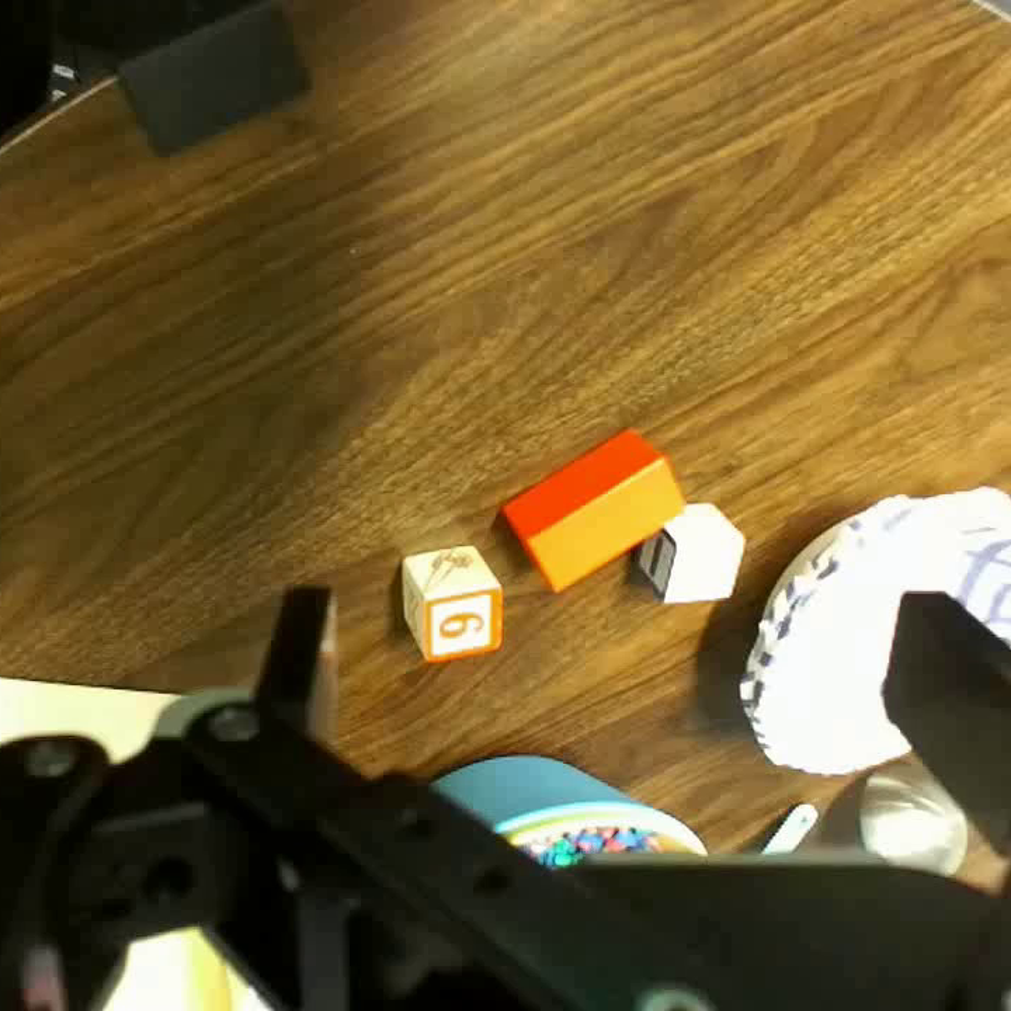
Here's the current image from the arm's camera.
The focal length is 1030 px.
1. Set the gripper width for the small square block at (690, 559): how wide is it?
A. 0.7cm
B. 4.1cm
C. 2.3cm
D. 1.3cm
B. 4.1cm
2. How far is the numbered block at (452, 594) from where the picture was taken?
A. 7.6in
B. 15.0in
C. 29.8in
B. 15.0in
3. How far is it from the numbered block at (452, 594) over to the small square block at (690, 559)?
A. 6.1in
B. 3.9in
B. 3.9in
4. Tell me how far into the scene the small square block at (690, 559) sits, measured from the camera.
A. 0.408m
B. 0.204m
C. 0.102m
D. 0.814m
A. 0.408m
